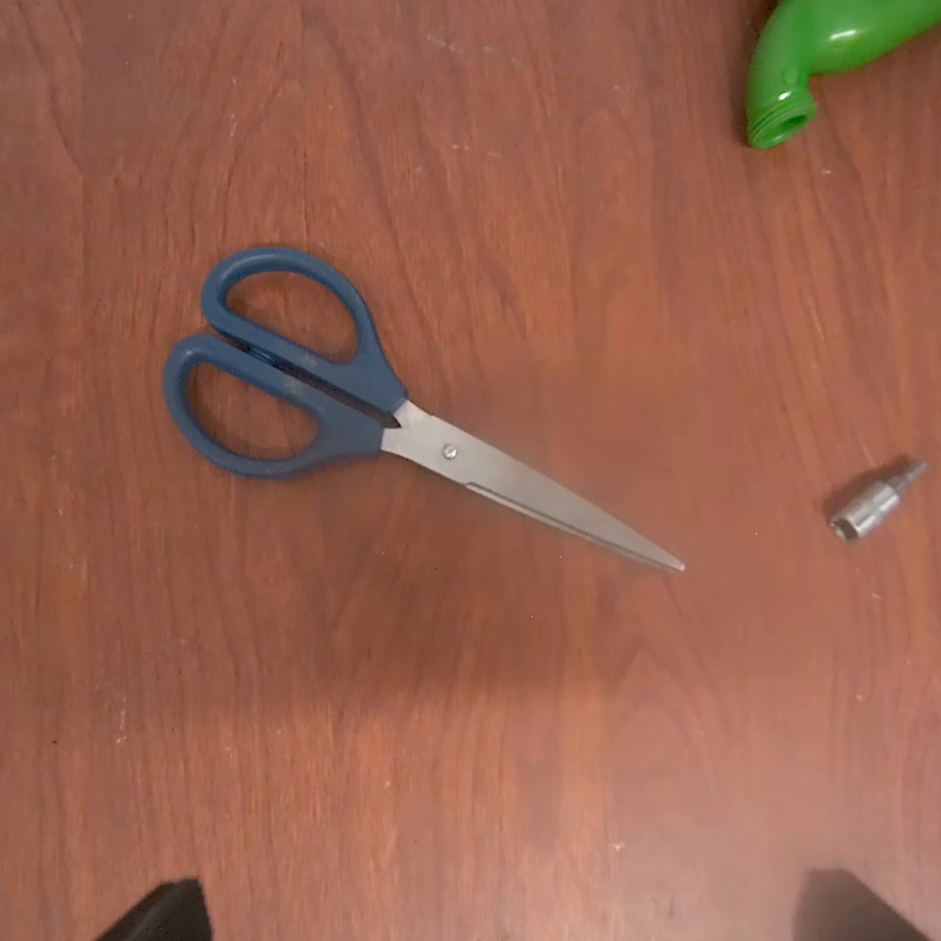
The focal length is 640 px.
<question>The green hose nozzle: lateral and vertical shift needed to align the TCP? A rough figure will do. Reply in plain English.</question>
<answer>To face the green hose nozzle head-on, the hand should translate 106 mm to the right and 135 mm up.</answer>
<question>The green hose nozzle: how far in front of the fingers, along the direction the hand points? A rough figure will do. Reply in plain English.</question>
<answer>Projected onto the approach axis, the distance from the fingertips to the green hose nozzle comes to 178 mm.</answer>
